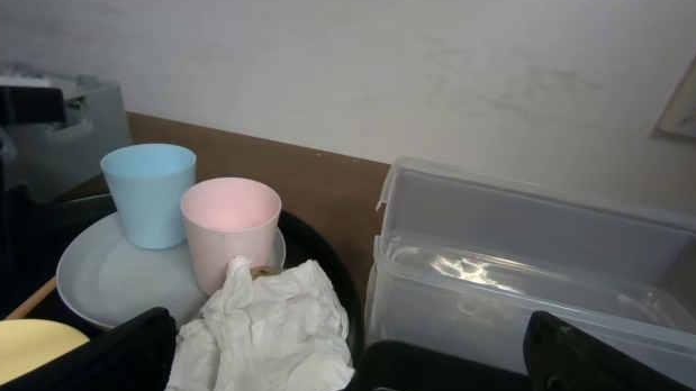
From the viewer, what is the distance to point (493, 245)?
0.404 meters

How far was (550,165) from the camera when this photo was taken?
58.3 cm

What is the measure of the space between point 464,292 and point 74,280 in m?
0.303

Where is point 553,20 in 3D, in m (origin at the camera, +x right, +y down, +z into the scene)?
(0.278, -0.237, 0.489)

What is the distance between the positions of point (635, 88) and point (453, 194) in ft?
1.151

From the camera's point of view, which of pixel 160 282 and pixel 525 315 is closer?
pixel 525 315

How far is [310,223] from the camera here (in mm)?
444

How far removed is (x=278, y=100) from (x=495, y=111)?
34.9cm

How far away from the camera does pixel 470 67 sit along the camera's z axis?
1.760 feet

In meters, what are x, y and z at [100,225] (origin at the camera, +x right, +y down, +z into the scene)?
(-0.234, 0.028, 0.342)

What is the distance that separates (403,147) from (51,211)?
475 millimetres

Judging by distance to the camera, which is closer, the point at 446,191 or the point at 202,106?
the point at 446,191

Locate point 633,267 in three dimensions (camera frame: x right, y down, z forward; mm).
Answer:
(300, 76, 379)

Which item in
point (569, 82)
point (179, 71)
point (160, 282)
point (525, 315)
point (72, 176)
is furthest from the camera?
point (179, 71)

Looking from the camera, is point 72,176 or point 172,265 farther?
point 72,176

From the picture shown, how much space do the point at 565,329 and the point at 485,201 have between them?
1.047 ft

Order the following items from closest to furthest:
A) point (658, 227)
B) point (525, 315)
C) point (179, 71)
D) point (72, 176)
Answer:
1. point (525, 315)
2. point (658, 227)
3. point (72, 176)
4. point (179, 71)

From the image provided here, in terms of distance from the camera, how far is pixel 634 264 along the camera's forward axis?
37.8cm

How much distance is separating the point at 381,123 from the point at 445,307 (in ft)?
1.360

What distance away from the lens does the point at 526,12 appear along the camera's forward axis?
49.1 cm

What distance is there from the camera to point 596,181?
22.86 inches

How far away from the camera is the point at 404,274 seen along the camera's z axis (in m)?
0.221

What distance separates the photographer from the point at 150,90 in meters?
0.646
